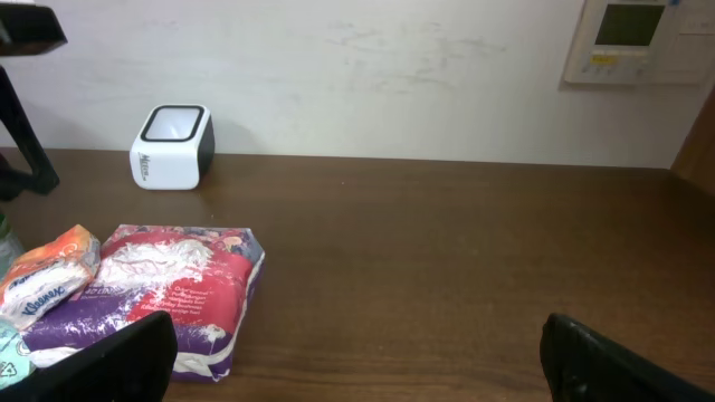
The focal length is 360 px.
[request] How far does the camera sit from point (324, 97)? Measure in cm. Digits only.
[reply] 58
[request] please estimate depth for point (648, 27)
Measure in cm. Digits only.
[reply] 53
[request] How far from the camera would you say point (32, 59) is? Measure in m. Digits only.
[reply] 0.56
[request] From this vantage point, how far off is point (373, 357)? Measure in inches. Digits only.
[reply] 11
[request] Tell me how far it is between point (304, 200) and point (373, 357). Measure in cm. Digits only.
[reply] 26
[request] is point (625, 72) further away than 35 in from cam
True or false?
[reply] false
